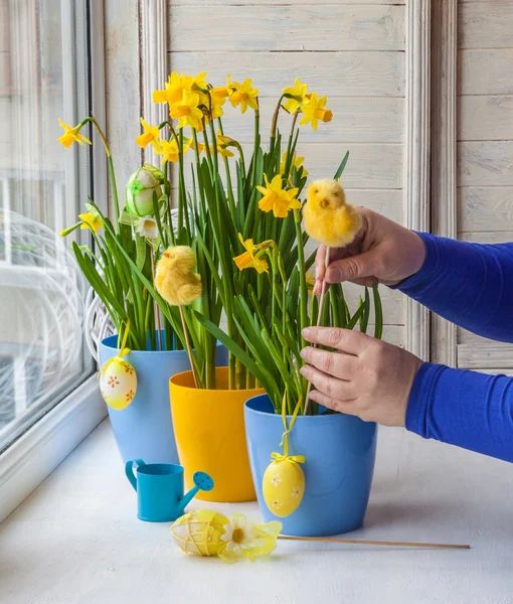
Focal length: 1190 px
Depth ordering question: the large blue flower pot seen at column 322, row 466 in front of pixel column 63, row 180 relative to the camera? Yes
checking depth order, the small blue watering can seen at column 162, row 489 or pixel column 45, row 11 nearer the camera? The small blue watering can seen at column 162, row 489
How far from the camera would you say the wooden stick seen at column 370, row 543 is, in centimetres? Around 108.3 centimetres
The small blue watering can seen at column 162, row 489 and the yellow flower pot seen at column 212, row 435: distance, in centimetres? Around 7.6 centimetres
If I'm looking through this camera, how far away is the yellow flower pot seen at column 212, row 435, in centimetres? Around 117.1 centimetres
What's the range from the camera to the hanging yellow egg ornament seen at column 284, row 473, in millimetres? Around 1055 millimetres
